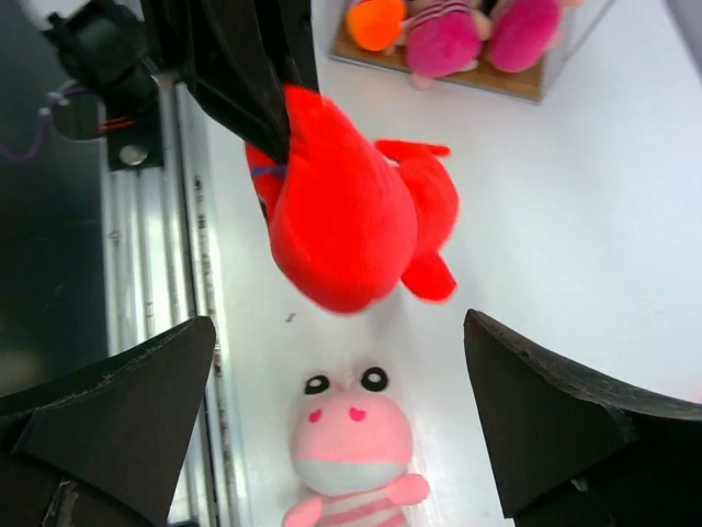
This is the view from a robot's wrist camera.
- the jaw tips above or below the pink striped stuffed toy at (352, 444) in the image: above
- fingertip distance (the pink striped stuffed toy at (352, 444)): 27.6 cm
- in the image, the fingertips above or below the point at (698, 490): above
